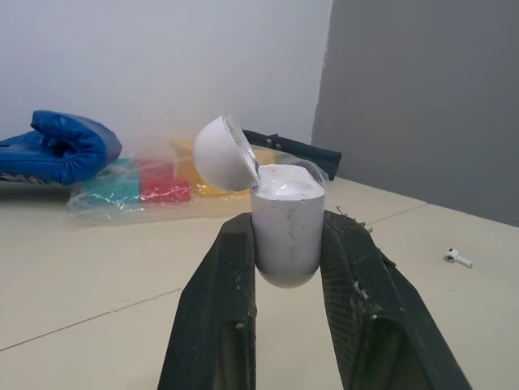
Between the lid and the white earbud, the one that comes first in depth is the lid.
